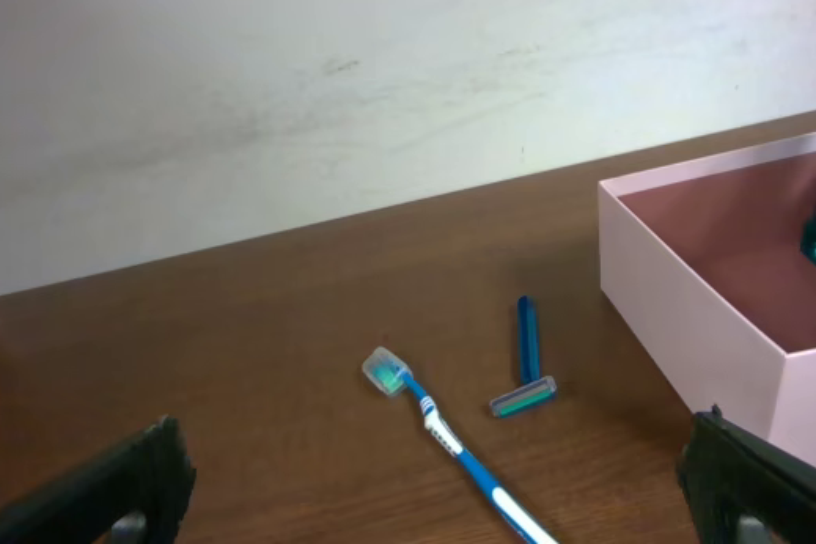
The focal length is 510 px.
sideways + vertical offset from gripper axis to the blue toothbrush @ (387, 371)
3.6 centimeters to the left, then 15.2 centimeters down
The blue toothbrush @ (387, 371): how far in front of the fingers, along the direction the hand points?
21.4 centimeters
